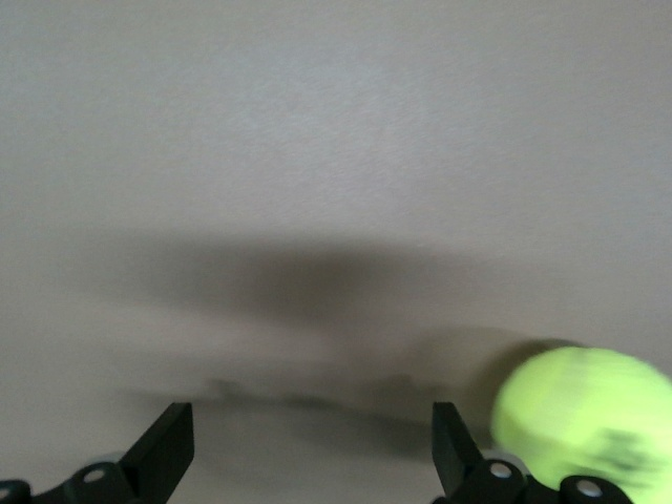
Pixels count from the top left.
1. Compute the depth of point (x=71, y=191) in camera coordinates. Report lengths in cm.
Around 18.6 cm
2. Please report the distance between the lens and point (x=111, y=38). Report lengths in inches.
Around 6.9 in
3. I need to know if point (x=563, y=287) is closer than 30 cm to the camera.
Yes
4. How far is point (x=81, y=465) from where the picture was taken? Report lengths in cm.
Around 20.4 cm
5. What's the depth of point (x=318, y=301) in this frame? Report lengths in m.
Around 0.195 m
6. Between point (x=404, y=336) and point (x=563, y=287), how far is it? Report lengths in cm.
Around 7.8 cm
